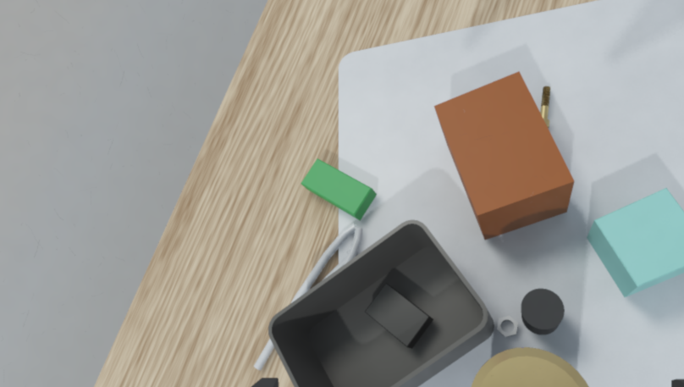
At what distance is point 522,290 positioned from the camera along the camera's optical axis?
360 mm

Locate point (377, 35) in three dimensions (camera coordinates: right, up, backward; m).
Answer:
(0.033, 0.149, -0.477)

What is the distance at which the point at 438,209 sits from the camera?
399 mm

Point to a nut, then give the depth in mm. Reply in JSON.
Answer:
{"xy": [507, 319], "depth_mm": 350}

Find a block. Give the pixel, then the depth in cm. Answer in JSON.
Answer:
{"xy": [399, 316], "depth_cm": 36.0}

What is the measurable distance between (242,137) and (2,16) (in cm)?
24.4

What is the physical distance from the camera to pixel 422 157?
0.419 meters

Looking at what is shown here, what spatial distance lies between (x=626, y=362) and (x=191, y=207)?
0.374 metres

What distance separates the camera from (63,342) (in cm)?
61.1

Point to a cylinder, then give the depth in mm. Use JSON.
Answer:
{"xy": [542, 311], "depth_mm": 311}

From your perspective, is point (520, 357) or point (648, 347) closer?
point (520, 357)

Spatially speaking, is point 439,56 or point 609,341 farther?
point 439,56

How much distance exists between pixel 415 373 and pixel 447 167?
17.3 cm

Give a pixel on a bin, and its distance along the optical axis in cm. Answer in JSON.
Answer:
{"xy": [357, 345], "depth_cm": 38.2}

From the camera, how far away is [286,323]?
35.8 cm

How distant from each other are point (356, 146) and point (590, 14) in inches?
8.56

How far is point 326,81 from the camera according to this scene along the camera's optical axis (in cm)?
47.8

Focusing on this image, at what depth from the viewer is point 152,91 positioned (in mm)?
641

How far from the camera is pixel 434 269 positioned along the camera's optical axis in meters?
0.382

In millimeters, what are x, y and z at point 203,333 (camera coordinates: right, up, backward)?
(-119, -120, -433)

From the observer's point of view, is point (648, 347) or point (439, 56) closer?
point (648, 347)
